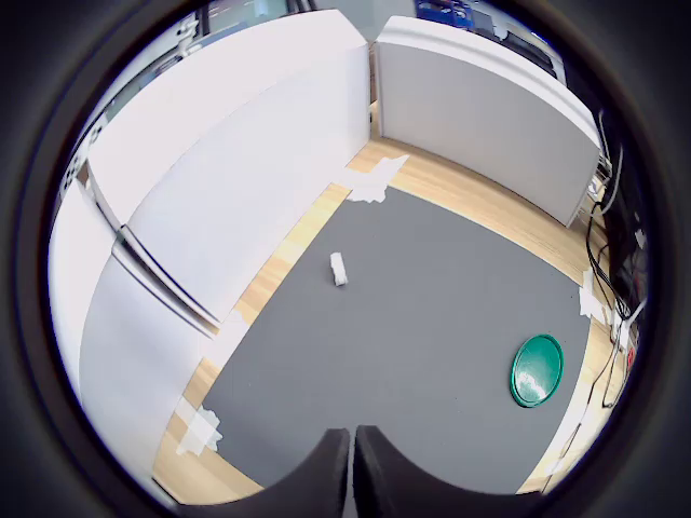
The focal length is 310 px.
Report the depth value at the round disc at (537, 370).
About 239 millimetres.

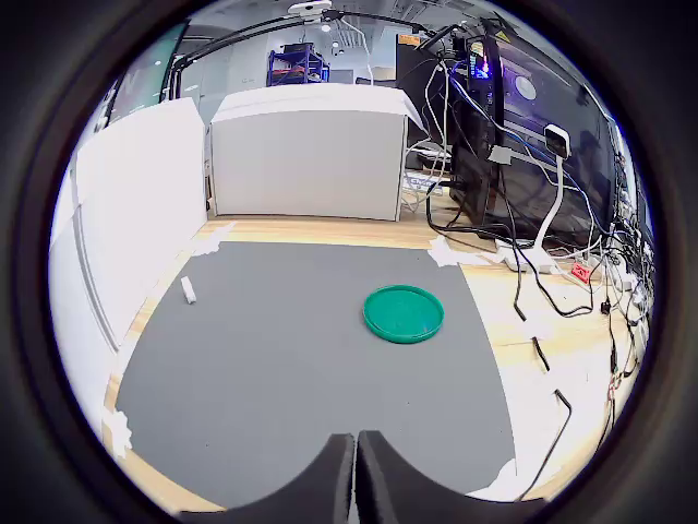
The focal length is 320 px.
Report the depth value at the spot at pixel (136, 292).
About 292 millimetres.

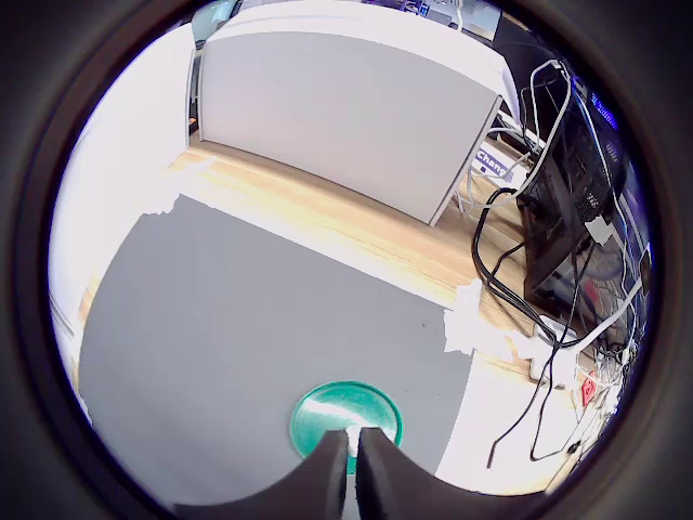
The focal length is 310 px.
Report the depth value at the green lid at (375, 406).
About 215 millimetres.

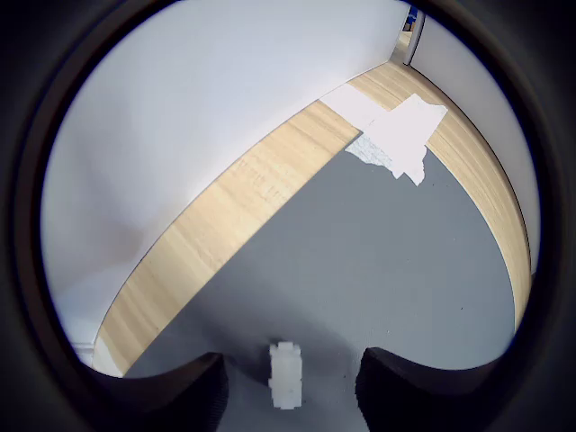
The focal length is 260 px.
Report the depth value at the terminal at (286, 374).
About 76 millimetres.

